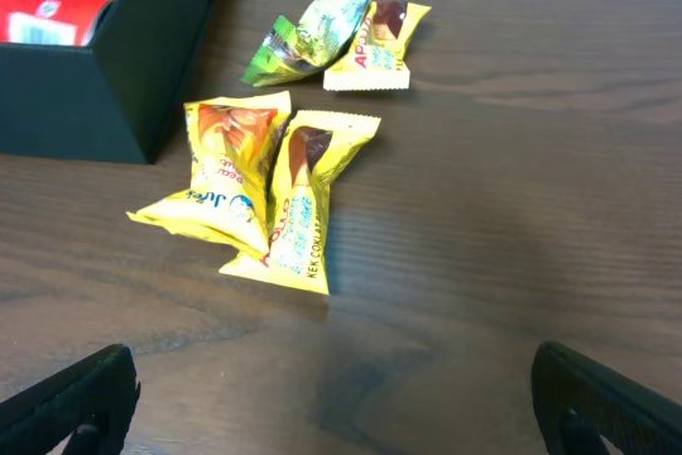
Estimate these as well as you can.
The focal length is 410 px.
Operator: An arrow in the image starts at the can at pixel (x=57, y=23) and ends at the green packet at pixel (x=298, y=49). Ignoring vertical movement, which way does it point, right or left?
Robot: right
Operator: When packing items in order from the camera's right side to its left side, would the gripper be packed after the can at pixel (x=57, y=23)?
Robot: no
